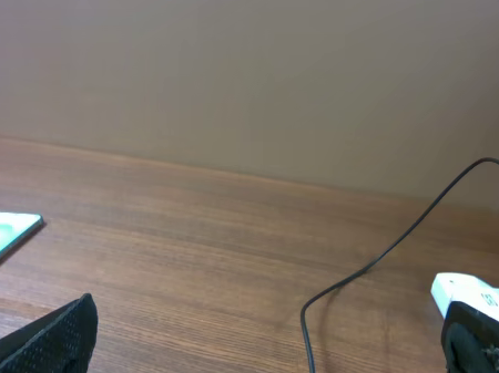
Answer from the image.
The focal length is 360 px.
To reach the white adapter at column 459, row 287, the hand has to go right.
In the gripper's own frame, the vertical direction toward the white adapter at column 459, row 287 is down.
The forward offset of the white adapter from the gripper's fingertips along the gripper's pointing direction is 21.4 centimetres.
